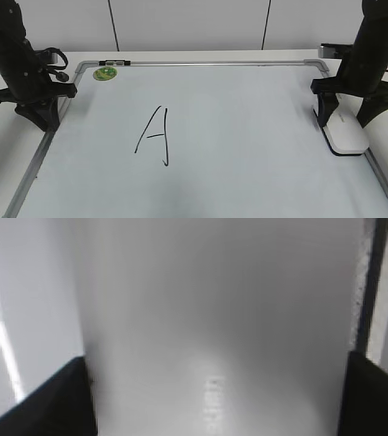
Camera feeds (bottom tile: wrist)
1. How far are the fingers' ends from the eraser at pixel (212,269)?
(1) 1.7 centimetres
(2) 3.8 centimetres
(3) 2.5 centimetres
2
